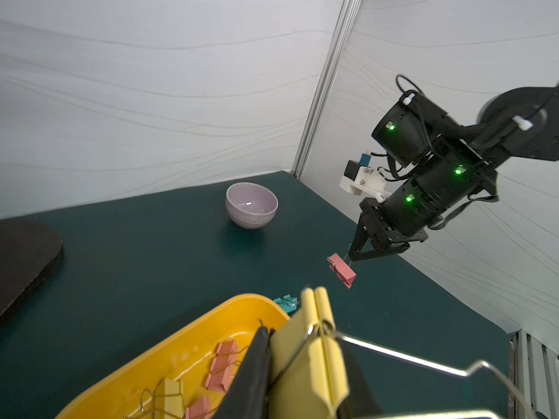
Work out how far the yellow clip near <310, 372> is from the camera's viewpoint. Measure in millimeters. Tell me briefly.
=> Somewhere near 64 mm.
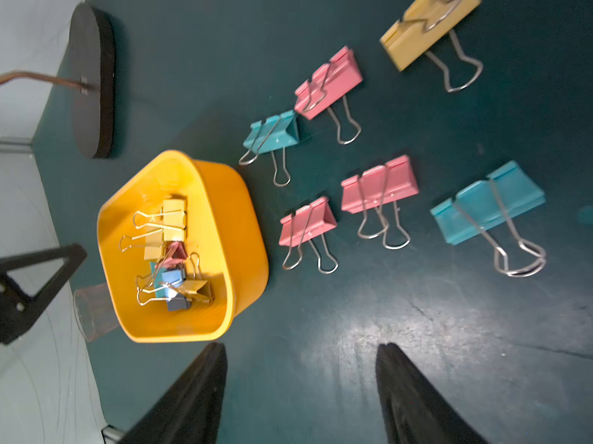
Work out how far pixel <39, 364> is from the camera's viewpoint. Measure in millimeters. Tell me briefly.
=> Somewhere near 583 mm.
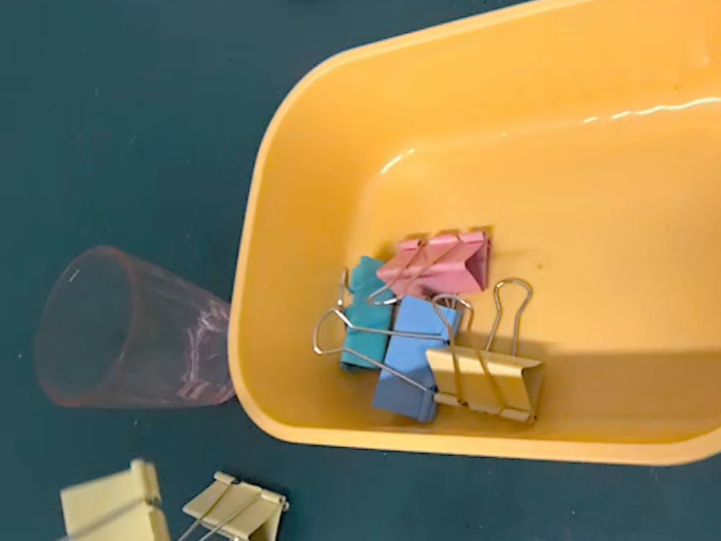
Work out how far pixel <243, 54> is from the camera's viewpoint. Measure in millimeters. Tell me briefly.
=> Somewhere near 496 mm.
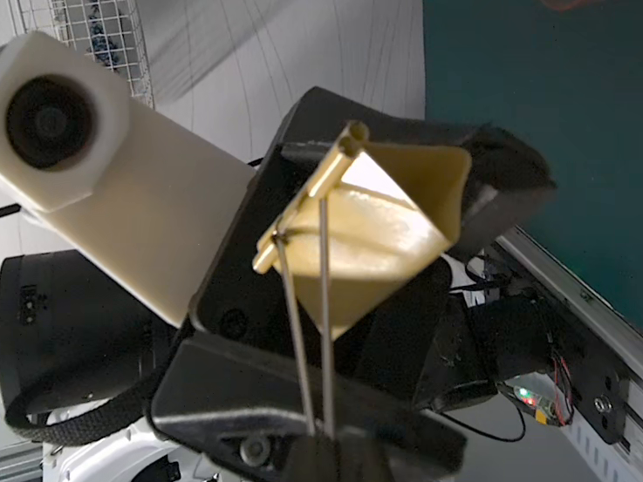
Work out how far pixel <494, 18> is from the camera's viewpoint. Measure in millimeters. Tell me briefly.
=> Somewhere near 494 mm.
